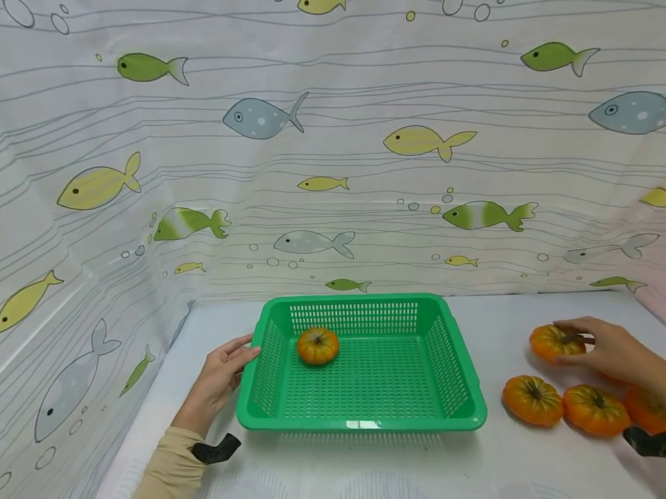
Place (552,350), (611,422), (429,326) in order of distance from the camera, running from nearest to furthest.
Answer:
1. (611,422)
2. (552,350)
3. (429,326)

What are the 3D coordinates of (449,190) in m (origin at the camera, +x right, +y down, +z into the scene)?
(0.213, -0.120, 0.602)

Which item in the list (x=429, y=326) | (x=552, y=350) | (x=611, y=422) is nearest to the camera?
(x=611, y=422)

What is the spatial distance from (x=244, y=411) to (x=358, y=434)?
18.7 cm

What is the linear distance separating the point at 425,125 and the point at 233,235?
41.4 centimetres

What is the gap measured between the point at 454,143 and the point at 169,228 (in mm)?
526

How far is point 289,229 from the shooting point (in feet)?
2.12

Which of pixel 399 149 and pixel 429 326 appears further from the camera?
pixel 429 326

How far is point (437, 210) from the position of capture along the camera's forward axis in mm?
631

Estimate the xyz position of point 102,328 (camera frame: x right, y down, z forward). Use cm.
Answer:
(-33.7, 12.9, 46.5)

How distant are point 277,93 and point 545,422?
676 millimetres

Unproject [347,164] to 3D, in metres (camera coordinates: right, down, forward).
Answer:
(0.025, -0.165, 0.568)

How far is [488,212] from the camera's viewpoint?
635 millimetres

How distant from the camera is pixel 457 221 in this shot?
2.105 feet

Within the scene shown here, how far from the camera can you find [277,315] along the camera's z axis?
24.62 inches

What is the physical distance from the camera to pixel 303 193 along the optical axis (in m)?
0.59

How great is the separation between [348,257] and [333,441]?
14.46 inches

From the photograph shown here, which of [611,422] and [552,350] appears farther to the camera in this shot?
[552,350]

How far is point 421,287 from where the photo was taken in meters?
0.75

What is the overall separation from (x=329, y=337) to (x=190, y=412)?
0.26 metres

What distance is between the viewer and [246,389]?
0.48 m

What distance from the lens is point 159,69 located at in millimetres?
446
